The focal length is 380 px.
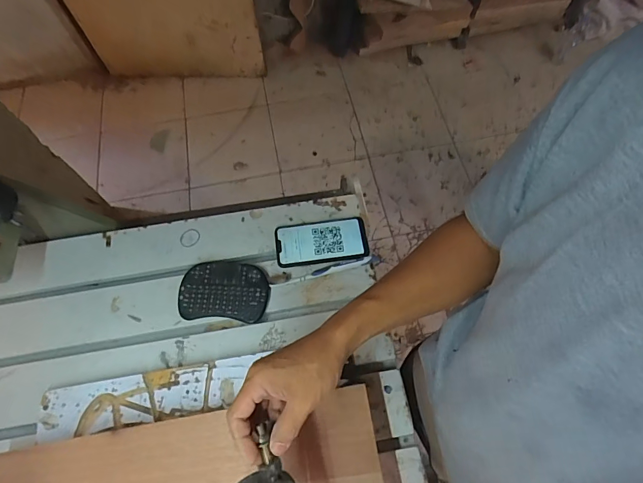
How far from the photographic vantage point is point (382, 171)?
1620 mm

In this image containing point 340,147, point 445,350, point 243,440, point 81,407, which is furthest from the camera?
point 340,147

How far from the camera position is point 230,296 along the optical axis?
60.7 centimetres

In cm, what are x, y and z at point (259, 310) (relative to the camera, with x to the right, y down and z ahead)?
(-9.7, 10.9, 60.1)

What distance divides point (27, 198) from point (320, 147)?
1.165 metres

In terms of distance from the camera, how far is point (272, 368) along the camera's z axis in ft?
1.200

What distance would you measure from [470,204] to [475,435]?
23.1 cm

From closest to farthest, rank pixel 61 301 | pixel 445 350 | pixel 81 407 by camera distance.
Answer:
pixel 445 350, pixel 81 407, pixel 61 301

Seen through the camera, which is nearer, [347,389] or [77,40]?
[347,389]

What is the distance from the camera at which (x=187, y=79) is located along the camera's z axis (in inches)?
70.84

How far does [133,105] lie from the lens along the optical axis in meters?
1.709

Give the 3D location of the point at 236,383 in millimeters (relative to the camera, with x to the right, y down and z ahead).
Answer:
(-123, 204, 550)

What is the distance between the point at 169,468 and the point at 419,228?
125.5cm

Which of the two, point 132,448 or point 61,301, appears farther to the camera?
point 61,301

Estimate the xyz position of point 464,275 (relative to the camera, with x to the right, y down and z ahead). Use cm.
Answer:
(16.1, 3.8, 42.9)

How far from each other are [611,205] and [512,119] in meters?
1.747

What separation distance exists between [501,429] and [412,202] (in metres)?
1.305

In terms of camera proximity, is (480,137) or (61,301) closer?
(61,301)

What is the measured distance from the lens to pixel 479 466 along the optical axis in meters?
0.388

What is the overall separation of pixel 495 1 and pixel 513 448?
1.913 m

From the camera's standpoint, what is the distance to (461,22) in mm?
1720

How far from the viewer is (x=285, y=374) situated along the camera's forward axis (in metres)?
0.364

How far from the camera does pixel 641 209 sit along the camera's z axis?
20.1 centimetres
